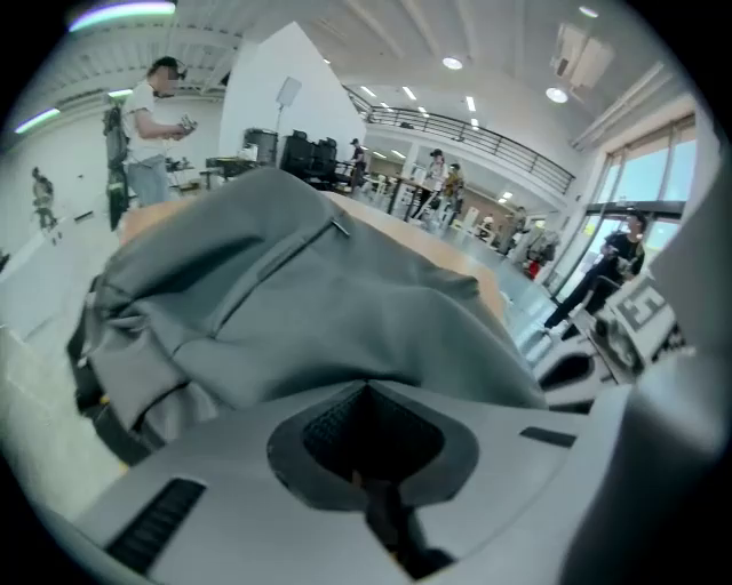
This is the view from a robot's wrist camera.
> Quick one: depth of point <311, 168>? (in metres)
2.979 metres
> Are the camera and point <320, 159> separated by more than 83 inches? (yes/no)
Yes
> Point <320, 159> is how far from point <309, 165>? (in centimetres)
25.5 centimetres
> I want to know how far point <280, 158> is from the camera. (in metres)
2.556 metres
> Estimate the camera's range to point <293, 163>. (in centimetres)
258.6 centimetres
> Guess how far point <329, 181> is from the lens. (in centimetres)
316.9 centimetres
